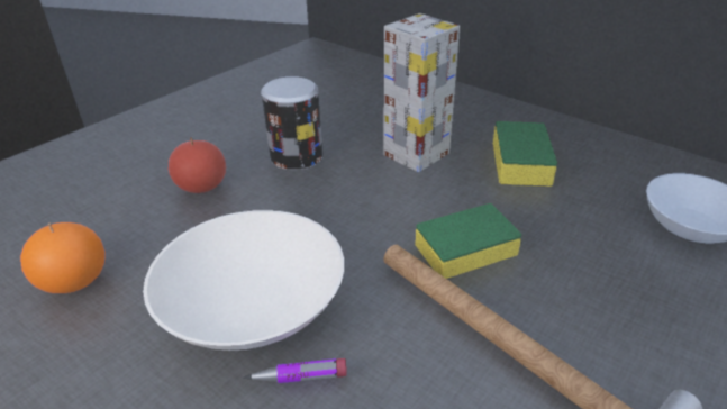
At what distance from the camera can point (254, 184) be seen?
76.6 cm

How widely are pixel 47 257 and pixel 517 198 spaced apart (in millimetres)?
534

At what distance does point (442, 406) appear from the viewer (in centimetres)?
48.7

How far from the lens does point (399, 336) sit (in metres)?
0.55

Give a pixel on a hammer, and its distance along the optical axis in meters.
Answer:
(565,380), 0.477 meters

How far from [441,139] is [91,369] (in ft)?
1.64

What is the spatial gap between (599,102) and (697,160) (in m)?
0.17

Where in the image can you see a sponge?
[524, 154]

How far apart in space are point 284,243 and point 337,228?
77 mm

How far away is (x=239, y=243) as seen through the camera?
0.64 metres

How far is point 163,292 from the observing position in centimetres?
56.8

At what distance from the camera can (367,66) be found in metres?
1.08

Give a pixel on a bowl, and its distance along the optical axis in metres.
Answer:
[244,280], 0.614 metres

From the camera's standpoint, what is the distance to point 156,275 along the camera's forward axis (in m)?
0.57

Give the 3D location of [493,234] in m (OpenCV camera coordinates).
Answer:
(0.146, 0.033, 0.622)

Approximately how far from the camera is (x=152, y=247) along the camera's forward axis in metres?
0.67

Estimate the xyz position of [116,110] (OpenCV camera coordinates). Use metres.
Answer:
(-1.123, -0.430, 2.673)
